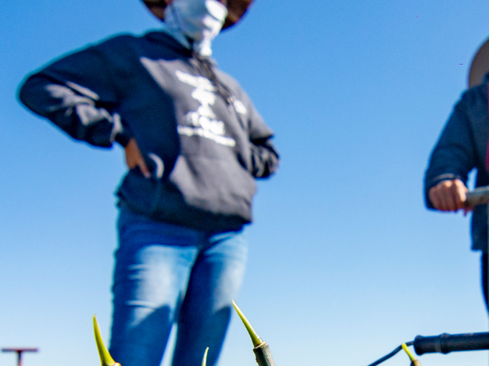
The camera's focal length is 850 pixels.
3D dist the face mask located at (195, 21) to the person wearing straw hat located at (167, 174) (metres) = 0.54
